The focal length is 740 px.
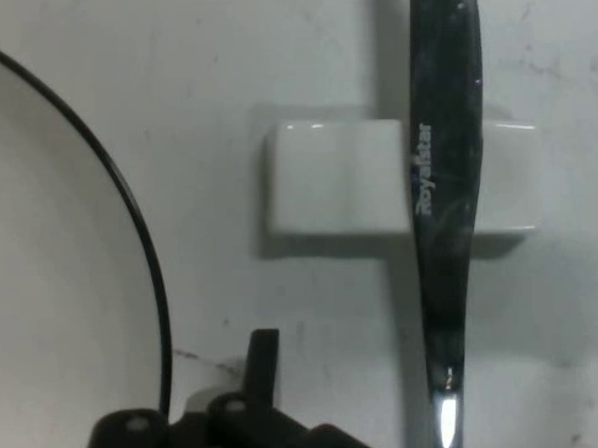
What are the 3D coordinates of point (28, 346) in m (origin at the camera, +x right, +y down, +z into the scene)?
(-0.071, 0.032, 0.199)

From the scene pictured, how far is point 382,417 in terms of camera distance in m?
0.204

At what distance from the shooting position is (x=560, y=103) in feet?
0.684

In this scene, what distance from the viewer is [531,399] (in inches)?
8.07

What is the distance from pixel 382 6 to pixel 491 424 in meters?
0.120

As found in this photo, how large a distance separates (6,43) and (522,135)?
142mm

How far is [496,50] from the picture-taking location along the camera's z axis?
0.209 m

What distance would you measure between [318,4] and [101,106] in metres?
0.067

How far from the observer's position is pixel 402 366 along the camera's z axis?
0.205 meters

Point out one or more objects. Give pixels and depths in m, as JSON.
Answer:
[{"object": "blade", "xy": [446, 169], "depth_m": 0.186}]

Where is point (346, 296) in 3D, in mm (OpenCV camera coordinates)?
(13, 20, 205)

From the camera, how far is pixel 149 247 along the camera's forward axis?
0.566 ft

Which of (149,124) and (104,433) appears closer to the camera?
(104,433)

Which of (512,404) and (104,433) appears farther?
(512,404)

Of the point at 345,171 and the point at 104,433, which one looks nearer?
the point at 104,433

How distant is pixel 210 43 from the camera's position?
8.18 inches

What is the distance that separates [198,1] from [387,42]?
0.177 ft

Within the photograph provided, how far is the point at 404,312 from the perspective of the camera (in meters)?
0.205
